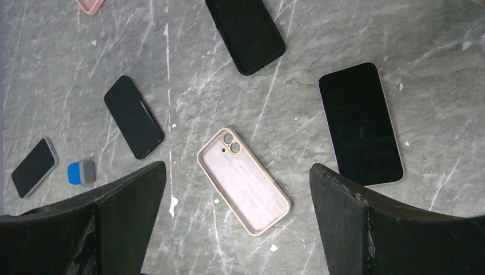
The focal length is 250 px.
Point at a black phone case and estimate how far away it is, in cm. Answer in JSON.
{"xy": [251, 59], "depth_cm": 35.9}
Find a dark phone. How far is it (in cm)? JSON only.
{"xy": [369, 163], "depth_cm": 29.7}
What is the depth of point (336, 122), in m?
0.312
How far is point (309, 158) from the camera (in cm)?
33.1
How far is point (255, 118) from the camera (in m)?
0.360
